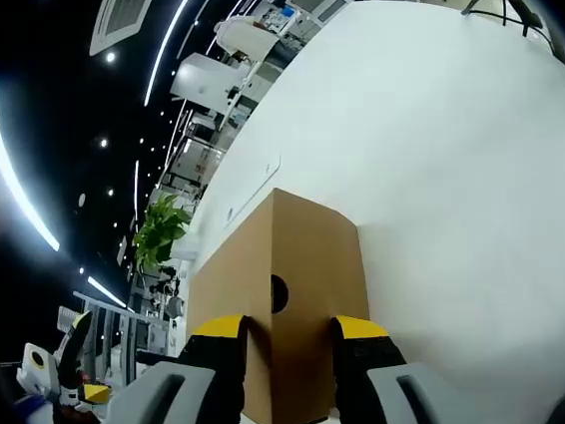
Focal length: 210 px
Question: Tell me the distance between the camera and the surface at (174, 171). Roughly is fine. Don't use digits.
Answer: six thousand one hundred fifty-three millimetres

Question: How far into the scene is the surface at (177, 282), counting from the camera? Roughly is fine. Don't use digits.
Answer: one thousand three hundred thirty-nine millimetres

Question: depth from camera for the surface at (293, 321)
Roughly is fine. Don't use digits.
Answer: one hundred one millimetres

